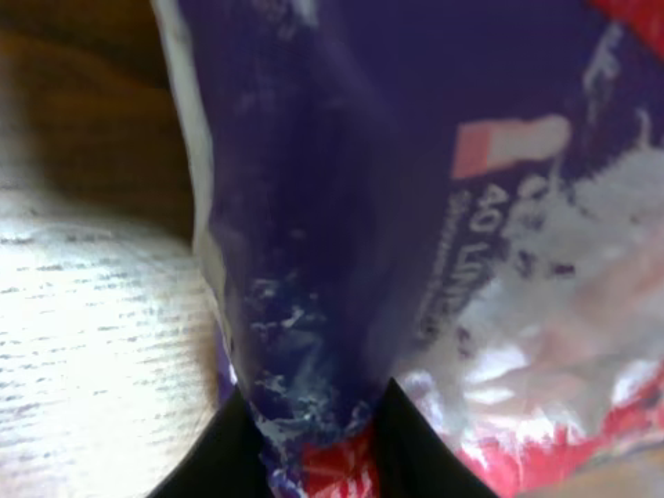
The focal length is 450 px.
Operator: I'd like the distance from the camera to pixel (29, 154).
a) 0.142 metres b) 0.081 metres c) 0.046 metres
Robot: b
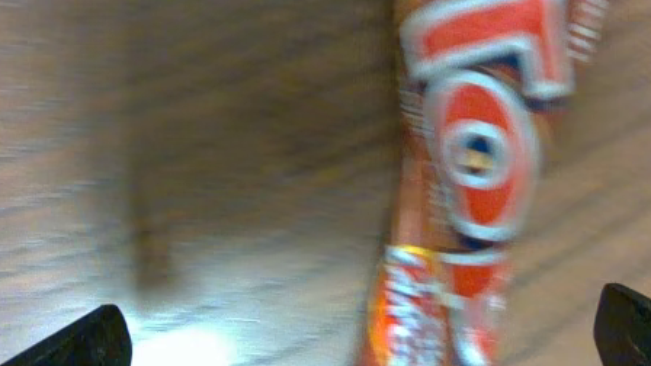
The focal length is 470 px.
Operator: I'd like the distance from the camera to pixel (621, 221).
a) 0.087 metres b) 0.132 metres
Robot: b
